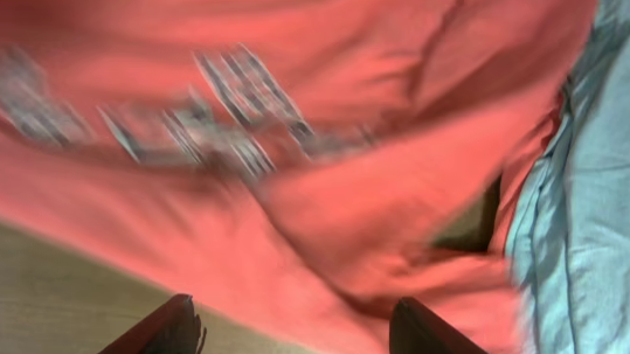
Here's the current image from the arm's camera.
Prompt: I need the actual distance from the surface at [442, 29] to the surface at [28, 265], not the on-screen one. Answer in a sentence.
Response: The Euclidean distance from the surface at [442, 29] to the surface at [28, 265] measures 0.417 m.

Prompt: I need the actual distance from the surface at [50, 16] to the surface at [285, 237], not the on-screen one. Answer in a sentence.
Response: The Euclidean distance from the surface at [50, 16] to the surface at [285, 237] measures 0.261 m.

Prompt: I need the actual distance from the surface at [83, 166] to the surface at [243, 99], not the on-screen one. Answer in a sentence.
Response: The Euclidean distance from the surface at [83, 166] to the surface at [243, 99] measures 0.138 m.

